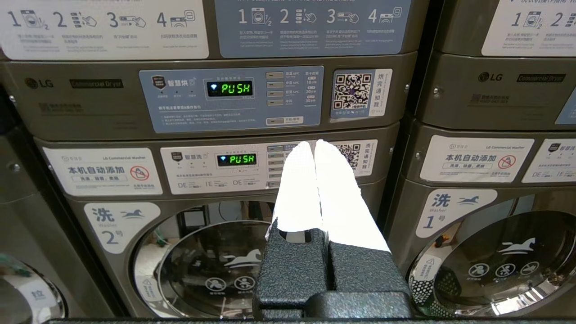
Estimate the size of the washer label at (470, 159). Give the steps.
Real span ≈ 19.4 cm
Edges: (425, 158), (523, 161)
Span in the image = sqrt((523 - 425)^2 + (161 - 158)^2) = 98 px
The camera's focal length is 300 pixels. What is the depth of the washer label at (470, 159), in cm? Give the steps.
Depth = focal length * real span / span in the image = 300 * 19.4 / 98 = 59.4 cm
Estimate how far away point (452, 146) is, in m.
0.559
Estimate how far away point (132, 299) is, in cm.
76.2
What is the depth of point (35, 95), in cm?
44.1
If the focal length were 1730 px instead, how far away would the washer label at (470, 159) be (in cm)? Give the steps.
Depth = focal length * real span / span in the image = 1730 * 19.4 / 98 = 342.5 cm
